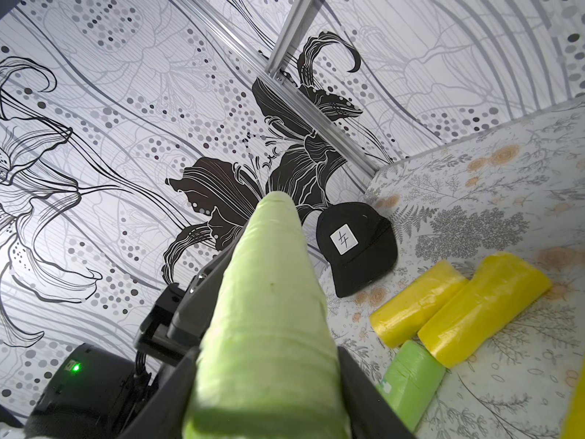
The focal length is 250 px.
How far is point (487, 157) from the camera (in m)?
0.430
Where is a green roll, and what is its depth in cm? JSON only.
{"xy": [408, 386], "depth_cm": 28.7}
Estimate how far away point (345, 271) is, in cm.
55.5
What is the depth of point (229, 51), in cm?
69.3
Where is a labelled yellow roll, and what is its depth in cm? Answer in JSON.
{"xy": [398, 319], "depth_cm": 34.8}
